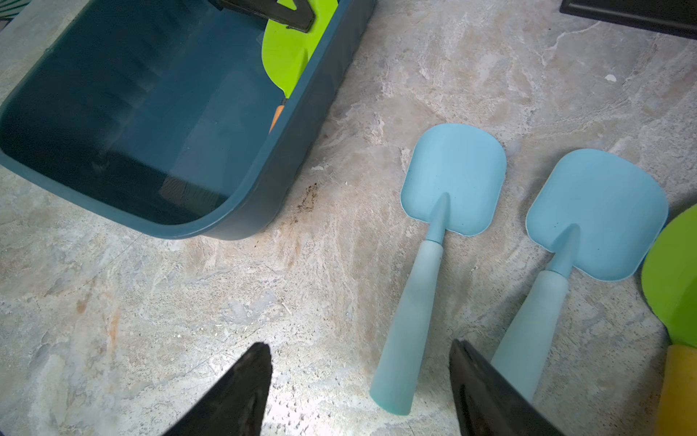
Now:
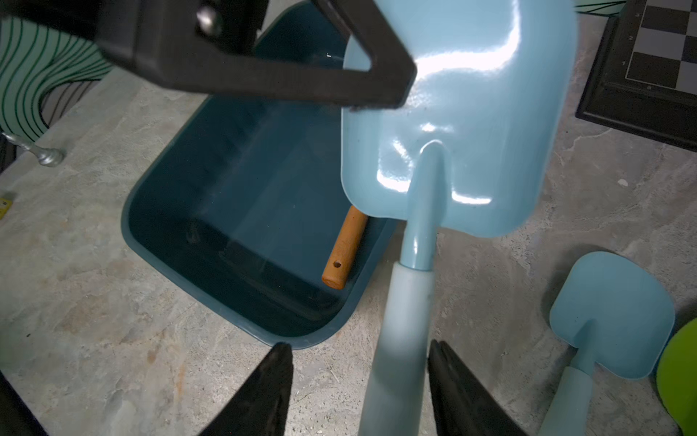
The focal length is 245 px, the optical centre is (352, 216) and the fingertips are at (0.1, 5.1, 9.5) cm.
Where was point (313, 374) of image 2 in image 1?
[262, 308]
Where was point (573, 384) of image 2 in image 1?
[546, 288]
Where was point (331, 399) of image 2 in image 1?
[283, 332]
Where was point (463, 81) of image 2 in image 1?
out of view
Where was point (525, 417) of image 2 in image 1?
[497, 331]
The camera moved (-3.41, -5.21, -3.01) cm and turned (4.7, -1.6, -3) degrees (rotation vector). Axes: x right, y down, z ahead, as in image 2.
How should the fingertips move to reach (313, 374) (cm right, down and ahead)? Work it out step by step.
In image 1: (262, 308)
Lens distortion: small
With the camera's turn undone = (262, 308) rotated by (-4.7, 1.6, 3) degrees = (261, 326)
Shift in x = 261 - 313 = -52 px
Pixels from centre = 261 - 352 = -91 px
Depth = (focal length · move right - pixels from centre · move ahead) / shift = (245 · (-3.41) - (-91) · (-3.01)) / (-52) = (-835.45 - 273.91) / (-52) = -1109.36 / (-52) = 21.3 cm
Right of the camera ≈ -3.4 cm
Down from the camera ≈ 12.8 cm
Offset = (right, down, depth) - fingertips = (-3.4, 12.8, 21.3) - (0.1, 5.1, 9.5) = (-3.5, 7.7, 11.8) cm
Is that point where the fingertips would close? no
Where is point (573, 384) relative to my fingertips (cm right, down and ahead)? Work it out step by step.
In image 1: (546, 288)
Lens distortion: small, but non-square pixels can throw off triangulation
Depth by eye ≈ 18.4 cm
Right of the camera ≈ 16.7 cm
Down from the camera ≈ 11.8 cm
Offset = (right, down, depth) - fingertips = (16.7, 11.8, 18.4) - (0.1, 5.1, 9.5) = (16.6, 6.7, 8.9) cm
Is that point where the fingertips would close? no
